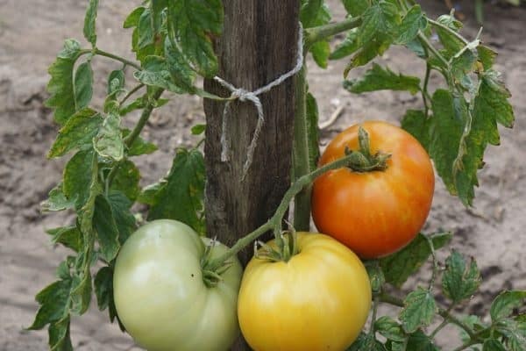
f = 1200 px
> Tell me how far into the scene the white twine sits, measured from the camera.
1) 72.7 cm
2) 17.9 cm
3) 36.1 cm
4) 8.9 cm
1) 72.7 cm
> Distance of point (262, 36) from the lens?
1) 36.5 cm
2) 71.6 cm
2) 71.6 cm
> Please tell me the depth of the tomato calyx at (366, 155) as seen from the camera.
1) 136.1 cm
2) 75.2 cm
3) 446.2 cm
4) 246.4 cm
2) 75.2 cm
